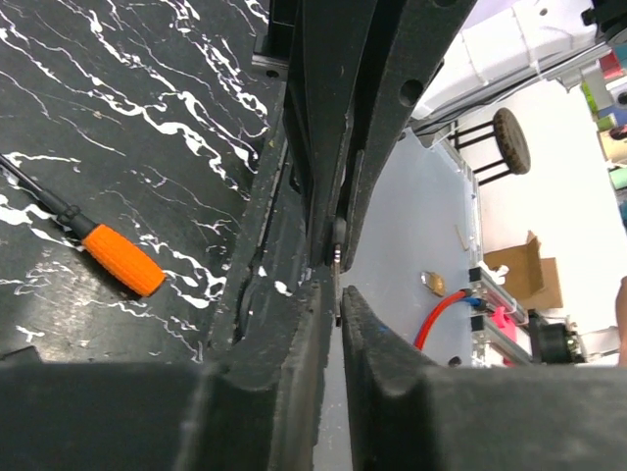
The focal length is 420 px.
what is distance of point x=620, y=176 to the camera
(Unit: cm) It's 236.2 centimetres away.
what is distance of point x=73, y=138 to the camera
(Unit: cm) It's 34.3 centimetres away.
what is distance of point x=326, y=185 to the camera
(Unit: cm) It's 16.1 centimetres away.
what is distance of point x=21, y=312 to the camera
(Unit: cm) It's 28.5 centimetres away.
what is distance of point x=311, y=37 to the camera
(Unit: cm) It's 13.1 centimetres away.
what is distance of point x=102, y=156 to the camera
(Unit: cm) It's 35.7 centimetres away.
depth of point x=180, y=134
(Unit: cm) 42.2 centimetres or so.
